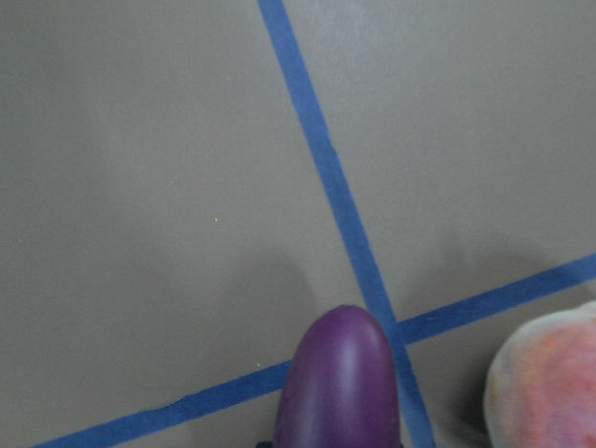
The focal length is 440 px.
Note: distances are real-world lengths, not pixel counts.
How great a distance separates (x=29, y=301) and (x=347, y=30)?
0.678 ft

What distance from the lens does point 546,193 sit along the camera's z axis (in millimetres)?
218

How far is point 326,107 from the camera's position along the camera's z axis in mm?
221

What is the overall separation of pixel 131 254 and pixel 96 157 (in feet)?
0.169

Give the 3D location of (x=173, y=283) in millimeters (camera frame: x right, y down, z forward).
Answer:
(-61, 29, 218)

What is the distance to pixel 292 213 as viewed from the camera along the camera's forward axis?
21.9 centimetres

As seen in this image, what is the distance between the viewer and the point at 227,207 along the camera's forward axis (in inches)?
8.62

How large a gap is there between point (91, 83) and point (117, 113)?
0.020 m

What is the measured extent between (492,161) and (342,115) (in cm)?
7.8

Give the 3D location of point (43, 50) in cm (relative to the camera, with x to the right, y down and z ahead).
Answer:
(-12.7, -8.6, 22.1)

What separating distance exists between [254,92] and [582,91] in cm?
16.4

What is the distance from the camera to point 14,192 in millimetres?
218

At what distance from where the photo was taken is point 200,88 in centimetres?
22.1

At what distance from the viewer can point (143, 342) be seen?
0.710ft

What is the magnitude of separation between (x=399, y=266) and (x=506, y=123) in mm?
89

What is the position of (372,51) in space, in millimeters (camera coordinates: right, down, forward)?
(37, -86, 222)

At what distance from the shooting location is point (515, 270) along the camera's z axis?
0.216 metres

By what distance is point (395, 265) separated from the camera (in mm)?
217
